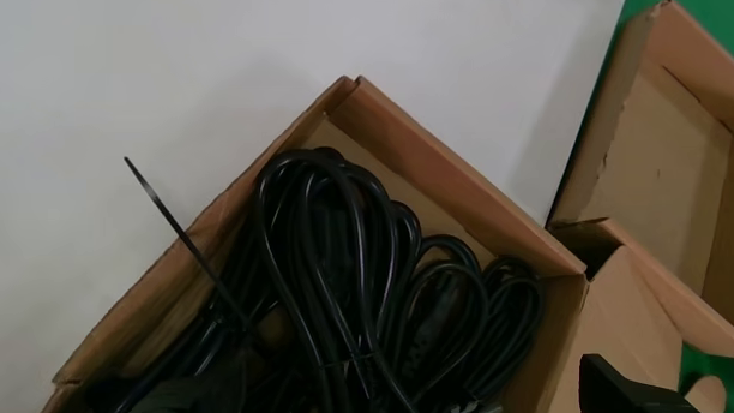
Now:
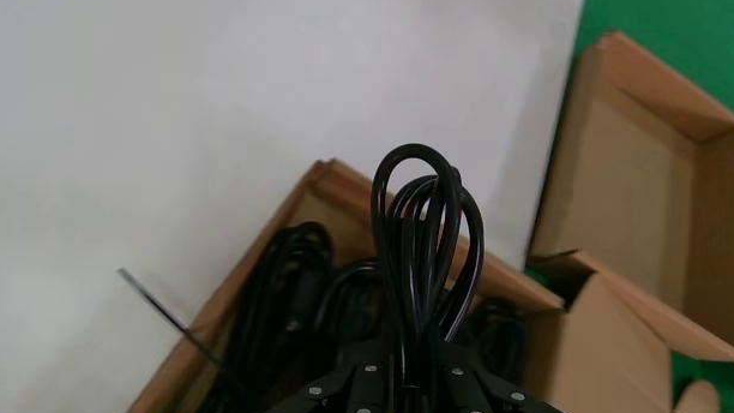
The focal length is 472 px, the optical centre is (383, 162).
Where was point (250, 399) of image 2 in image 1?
[243, 320]
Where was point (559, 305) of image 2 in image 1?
[581, 270]
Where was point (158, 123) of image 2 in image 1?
[175, 19]
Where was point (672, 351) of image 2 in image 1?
[684, 341]
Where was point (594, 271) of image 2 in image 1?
[621, 244]
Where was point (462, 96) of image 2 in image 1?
[500, 46]
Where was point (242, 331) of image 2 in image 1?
[242, 249]
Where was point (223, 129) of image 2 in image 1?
[244, 37]
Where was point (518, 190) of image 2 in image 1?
[547, 152]
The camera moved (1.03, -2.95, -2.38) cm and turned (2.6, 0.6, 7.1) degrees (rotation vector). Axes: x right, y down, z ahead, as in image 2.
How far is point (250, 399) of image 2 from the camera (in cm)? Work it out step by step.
In image 1: (243, 320)
Lens distortion: small
Corrected for the turn = (243, 320) rotated by (-2.6, -0.6, -7.1) degrees = (258, 362)
Disparity in y = 362 − 399 = -37 px
Pixels from centre = 362 − 162 = 200 px
Depth = (focal length × move down − pixels from centre × move ahead) ÷ disparity = (472 × (-2.95) − 200 × (-2.38)) ÷ (-37) = (-1392.4 − (-476)) ÷ (-37) = -916.4 ÷ (-37) = 24.8 cm
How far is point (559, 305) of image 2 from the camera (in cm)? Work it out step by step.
In image 1: (581, 270)
Lens distortion: small
Corrected for the turn = (581, 270) rotated by (-2.6, -0.6, -7.1) degrees = (590, 267)
Disparity in y = 267 − 305 = -38 px
Pixels from centre = 267 − 162 = 105 px
Depth = (focal length × move down − pixels from centre × move ahead) ÷ disparity = (472 × (-2.95) − 105 × (-2.38)) ÷ (-38) = (-1392.4 − (-249.9)) ÷ (-38) = -1142.5 ÷ (-38) = 30.1 cm
